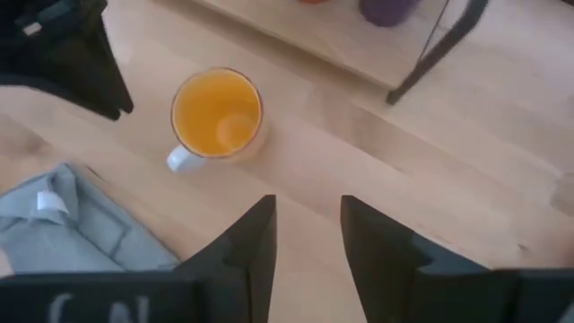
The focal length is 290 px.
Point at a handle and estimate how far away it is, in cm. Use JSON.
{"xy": [182, 161], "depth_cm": 28.6}
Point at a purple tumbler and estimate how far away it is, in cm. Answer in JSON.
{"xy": [393, 14], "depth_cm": 30.5}
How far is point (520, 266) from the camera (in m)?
0.330
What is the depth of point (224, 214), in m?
0.358
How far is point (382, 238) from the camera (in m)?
0.070
